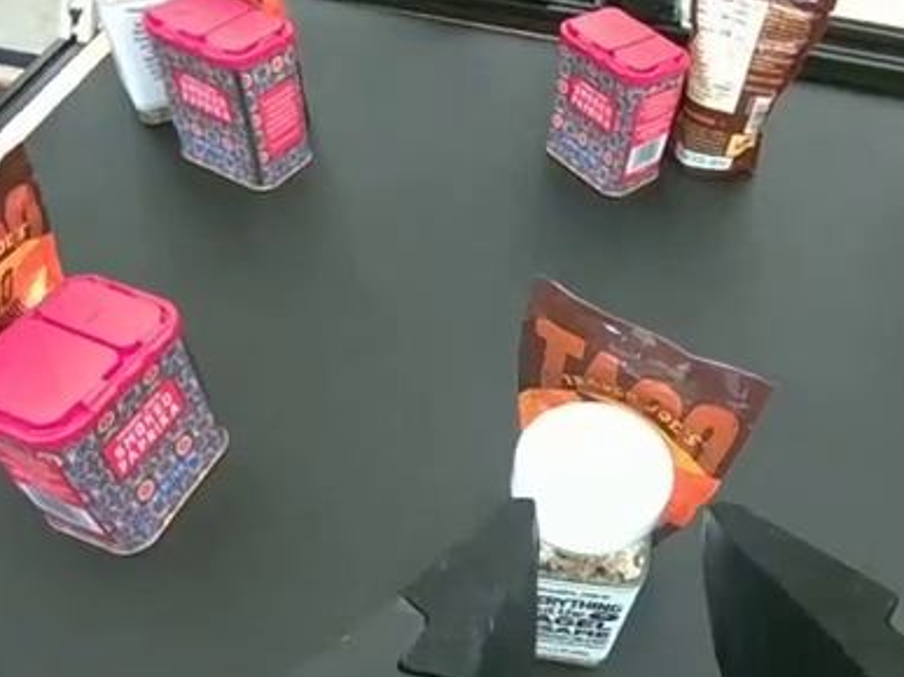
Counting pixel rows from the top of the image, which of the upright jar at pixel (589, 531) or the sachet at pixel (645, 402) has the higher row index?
The upright jar

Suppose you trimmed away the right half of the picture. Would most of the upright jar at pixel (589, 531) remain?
No

